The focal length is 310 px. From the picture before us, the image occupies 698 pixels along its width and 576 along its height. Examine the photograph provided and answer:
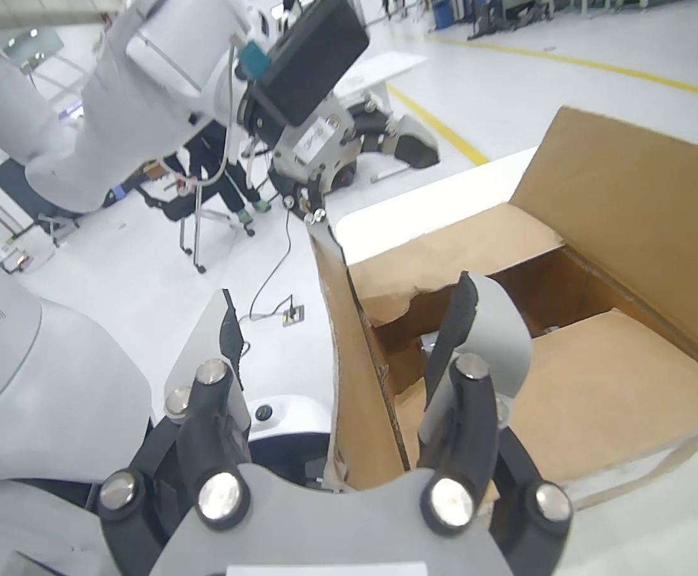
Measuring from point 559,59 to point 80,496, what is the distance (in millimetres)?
3694

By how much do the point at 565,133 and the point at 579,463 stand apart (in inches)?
12.19

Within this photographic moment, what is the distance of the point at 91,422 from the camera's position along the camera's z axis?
0.321 metres

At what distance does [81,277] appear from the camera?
2914mm

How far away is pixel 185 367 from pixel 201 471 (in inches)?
1.42

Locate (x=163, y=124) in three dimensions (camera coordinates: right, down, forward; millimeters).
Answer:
(-197, -173, 310)

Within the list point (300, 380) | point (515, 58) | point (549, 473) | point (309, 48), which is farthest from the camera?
point (515, 58)

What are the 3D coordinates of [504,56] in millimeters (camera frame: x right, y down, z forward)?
(1560, -2331, 2932)

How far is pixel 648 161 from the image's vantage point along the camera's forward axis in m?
0.233

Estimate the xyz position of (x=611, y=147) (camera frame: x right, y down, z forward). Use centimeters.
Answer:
(23.9, -12.8, 26.3)

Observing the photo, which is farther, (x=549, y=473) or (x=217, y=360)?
(x=549, y=473)

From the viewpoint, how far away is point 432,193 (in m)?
0.688

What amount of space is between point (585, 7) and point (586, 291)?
15.964ft

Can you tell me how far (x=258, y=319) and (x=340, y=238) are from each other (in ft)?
3.510

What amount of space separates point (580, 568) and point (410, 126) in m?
0.429

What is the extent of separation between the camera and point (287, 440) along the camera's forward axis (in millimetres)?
743

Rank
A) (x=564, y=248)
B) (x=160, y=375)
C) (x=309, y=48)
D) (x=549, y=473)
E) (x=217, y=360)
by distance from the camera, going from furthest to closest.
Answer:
(x=160, y=375)
(x=564, y=248)
(x=549, y=473)
(x=309, y=48)
(x=217, y=360)

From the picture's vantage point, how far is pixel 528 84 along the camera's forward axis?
231.0cm

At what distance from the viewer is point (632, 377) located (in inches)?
8.54

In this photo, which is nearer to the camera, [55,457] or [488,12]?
[55,457]

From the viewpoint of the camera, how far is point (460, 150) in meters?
2.011

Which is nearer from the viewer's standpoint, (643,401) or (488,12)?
(643,401)

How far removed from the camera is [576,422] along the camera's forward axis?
0.209 meters
